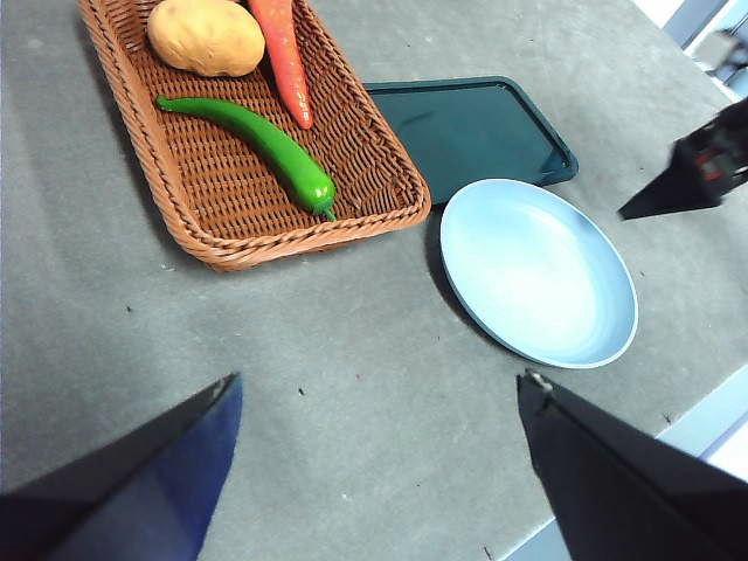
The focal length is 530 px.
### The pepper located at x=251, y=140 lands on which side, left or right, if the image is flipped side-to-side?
Right.

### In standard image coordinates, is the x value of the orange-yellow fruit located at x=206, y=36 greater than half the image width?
No.

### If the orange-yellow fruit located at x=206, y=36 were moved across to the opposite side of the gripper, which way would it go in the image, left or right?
Right.

